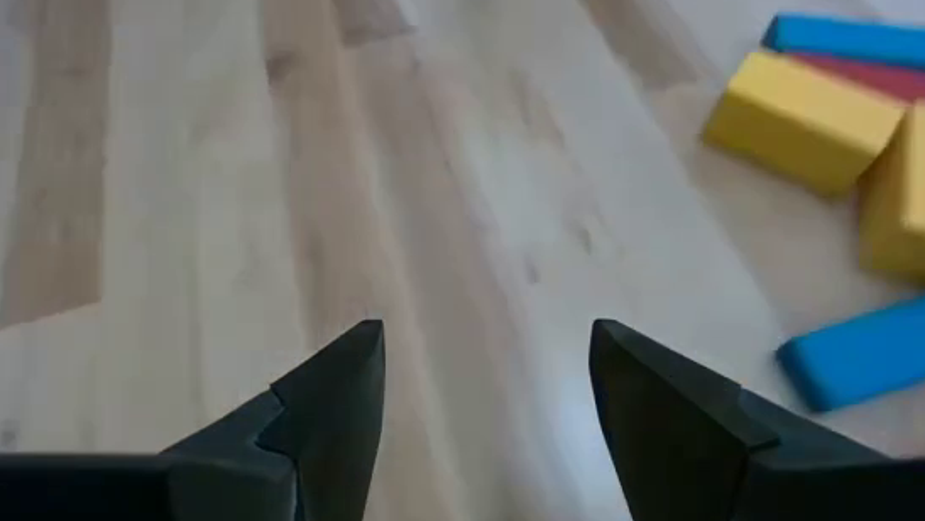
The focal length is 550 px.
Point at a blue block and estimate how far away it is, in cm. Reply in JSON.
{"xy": [859, 359], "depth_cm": 18.2}
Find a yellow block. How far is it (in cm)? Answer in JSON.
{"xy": [807, 122], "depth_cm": 21.3}
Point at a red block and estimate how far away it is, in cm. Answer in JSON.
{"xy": [908, 85], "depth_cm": 23.5}
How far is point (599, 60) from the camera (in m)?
0.278
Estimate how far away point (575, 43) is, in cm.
28.5
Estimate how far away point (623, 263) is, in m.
0.222
